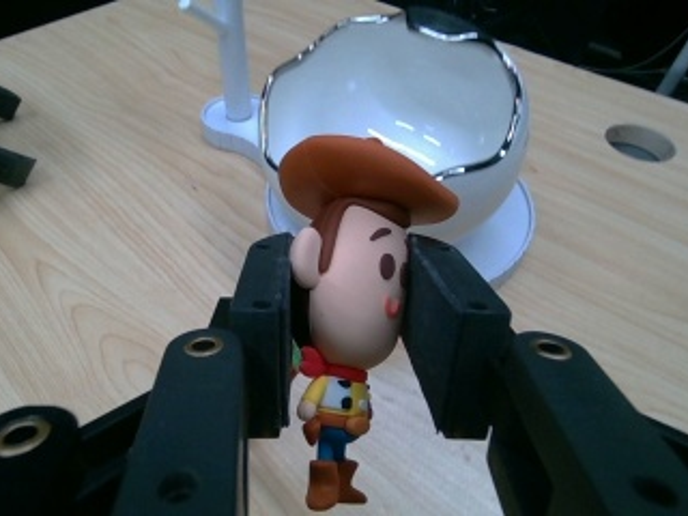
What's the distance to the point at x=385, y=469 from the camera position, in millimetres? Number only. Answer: 203
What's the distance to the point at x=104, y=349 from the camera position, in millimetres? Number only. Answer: 232
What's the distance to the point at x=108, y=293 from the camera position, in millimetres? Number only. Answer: 255
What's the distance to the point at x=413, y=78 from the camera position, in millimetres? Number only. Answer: 234
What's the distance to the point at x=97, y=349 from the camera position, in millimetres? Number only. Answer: 232
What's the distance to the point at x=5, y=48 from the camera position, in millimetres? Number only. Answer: 445
